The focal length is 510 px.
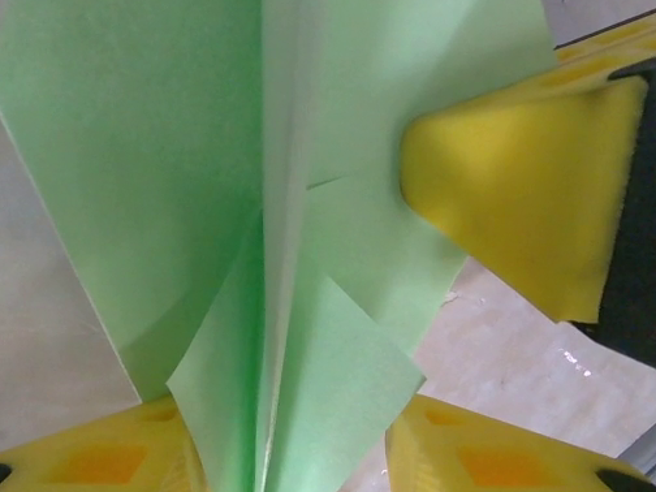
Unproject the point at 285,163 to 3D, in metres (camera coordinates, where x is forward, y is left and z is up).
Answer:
(0.083, 0.007, 0.013)

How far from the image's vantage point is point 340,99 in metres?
0.08

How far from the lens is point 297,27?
0.251 ft

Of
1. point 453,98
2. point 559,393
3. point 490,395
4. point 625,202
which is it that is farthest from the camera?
point 559,393

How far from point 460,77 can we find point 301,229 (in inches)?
1.41

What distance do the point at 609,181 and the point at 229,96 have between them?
0.06 metres

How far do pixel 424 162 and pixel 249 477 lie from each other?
6.3 cm

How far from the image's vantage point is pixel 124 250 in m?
0.08

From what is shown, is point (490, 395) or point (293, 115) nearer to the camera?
point (293, 115)

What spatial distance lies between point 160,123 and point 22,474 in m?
0.05

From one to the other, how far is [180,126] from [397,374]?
5.2cm

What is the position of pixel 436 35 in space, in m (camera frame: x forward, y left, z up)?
(0.079, -0.017, 0.033)

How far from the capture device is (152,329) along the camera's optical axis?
0.297ft

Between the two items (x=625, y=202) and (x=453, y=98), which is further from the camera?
(x=453, y=98)

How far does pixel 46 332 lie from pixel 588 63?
0.317ft

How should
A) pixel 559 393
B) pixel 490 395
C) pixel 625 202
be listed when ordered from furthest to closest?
1. pixel 559 393
2. pixel 490 395
3. pixel 625 202

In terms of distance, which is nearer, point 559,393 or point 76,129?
point 76,129

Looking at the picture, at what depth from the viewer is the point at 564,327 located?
0.18 m

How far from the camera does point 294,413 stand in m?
0.09

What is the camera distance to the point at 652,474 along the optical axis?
261 mm

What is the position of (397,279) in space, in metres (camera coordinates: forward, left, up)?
(0.094, -0.013, -0.006)

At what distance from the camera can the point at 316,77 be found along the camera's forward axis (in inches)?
3.03

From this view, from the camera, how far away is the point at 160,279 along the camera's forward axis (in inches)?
3.45
